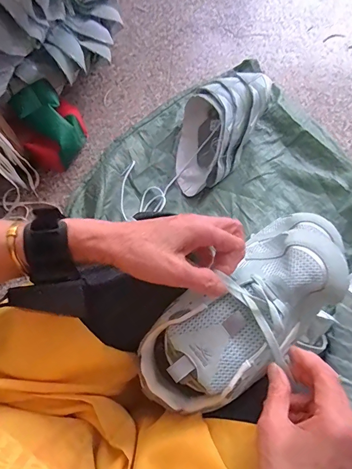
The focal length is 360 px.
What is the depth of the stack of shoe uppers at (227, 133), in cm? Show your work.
Opposite edges: (253, 72), (185, 196)
Real size ~ 35.3 cm
Size in pixels = sqrt((253 - 185)**2 + (196 - 72)**2) = 141 px
Distance = focal length * real size / size in pixels = 360 * 35.3 / 141 = 90.1 cm
